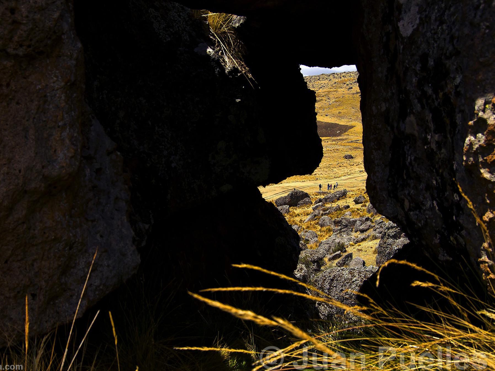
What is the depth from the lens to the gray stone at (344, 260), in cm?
907.8
